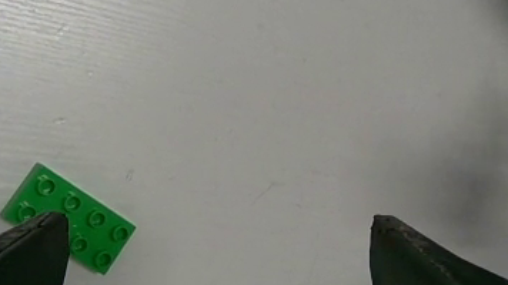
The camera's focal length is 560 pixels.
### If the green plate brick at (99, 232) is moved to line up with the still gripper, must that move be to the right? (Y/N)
Y

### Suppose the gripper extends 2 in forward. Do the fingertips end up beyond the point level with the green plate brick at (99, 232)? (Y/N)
N

